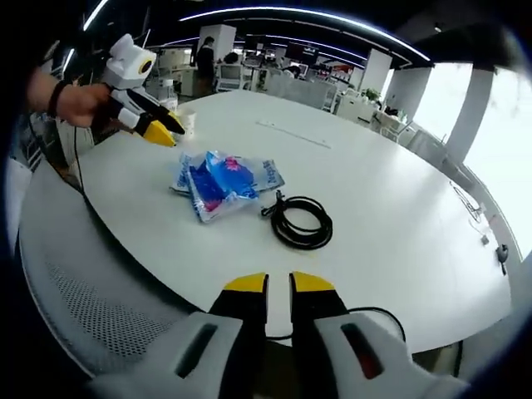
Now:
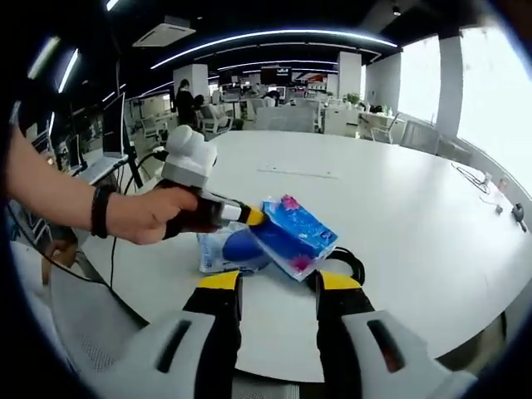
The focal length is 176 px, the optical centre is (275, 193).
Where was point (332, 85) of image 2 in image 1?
[355, 78]
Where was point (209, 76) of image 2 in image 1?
[236, 39]
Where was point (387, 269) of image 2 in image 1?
[358, 238]
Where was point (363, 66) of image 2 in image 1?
[391, 70]
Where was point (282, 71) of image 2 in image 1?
[308, 50]
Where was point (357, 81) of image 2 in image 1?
[380, 82]
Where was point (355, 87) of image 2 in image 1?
[377, 86]
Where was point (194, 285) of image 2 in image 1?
[162, 201]
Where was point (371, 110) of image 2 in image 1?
[387, 111]
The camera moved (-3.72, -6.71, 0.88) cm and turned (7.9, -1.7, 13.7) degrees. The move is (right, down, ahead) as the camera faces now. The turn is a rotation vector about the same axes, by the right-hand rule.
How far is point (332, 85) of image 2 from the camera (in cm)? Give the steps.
Match in image 1: (355, 78)
Lens distortion: too large to triangulate
Estimated depth ≈ 508.3 cm
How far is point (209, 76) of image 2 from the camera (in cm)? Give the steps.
Match in image 1: (236, 39)
Lens distortion: too large to triangulate
Estimated depth ≈ 465.2 cm
